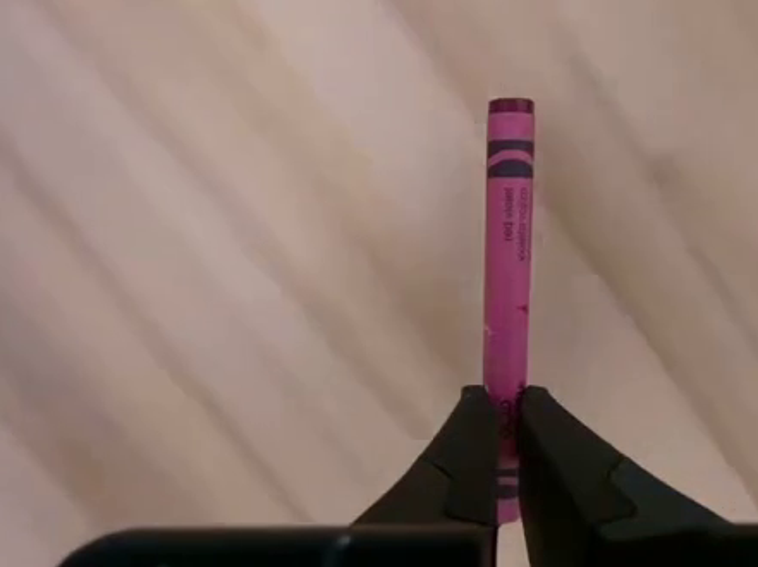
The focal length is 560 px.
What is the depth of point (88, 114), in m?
0.13
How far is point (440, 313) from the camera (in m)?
0.13
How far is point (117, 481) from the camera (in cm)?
14.7
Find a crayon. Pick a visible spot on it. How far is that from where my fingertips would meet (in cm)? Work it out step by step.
Where the fingertips would meet: pixel (510, 408), depth: about 10.9 cm
Crayon: pixel (509, 258), depth: about 9.6 cm
Ahead = object depth - fingertip depth = 9.6 - 10.9 = -1.3 cm
Right of the fingertips: about -0.1 cm
Down from the fingertips: about -2.8 cm
Distance = sqrt(ahead^2 + right^2 + down^2) = sqrt((-1.3)^2 + (-0.1)^2 + (-2.8)^2) = 3.1 cm
